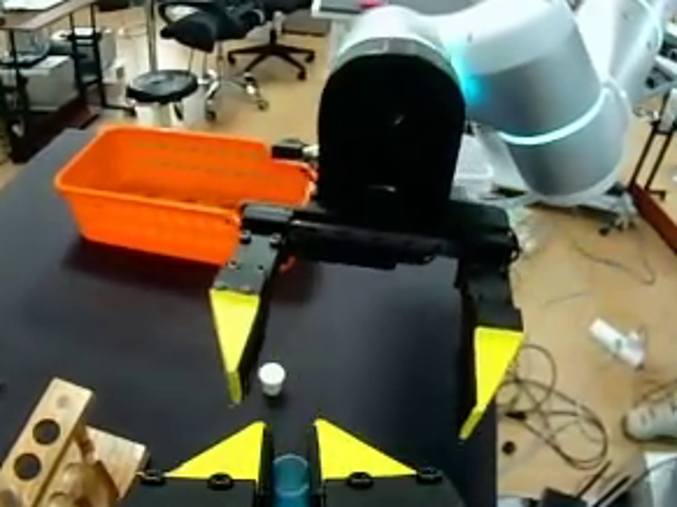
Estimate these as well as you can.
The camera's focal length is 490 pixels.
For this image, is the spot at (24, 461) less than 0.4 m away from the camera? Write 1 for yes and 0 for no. 1
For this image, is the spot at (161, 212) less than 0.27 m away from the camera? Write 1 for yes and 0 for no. 0
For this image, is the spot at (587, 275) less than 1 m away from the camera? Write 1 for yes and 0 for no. 0
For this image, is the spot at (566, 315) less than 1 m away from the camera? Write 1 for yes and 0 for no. 0
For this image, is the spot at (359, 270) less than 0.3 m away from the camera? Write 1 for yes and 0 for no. 0
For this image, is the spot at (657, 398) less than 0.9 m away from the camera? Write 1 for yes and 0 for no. 0
